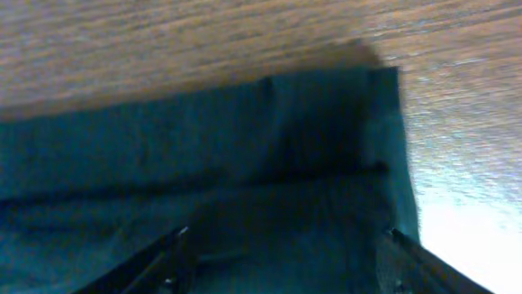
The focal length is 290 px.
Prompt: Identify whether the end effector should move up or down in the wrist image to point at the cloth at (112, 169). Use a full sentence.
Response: For the fingers to point right at the cloth, the wrist-cam view says move up.

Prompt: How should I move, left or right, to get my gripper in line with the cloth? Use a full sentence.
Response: Relative to the gripper, the cloth is on the left.

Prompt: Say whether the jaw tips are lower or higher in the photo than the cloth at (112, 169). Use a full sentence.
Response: In the photo, the jaw tips appear lower than the cloth at (112, 169).

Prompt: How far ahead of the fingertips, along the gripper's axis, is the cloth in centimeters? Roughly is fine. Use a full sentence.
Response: The fingertips would come level with the cloth after a forward move of 2 centimeters.

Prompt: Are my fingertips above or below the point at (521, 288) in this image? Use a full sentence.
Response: In the image, the fingertips are above the point at (521, 288).

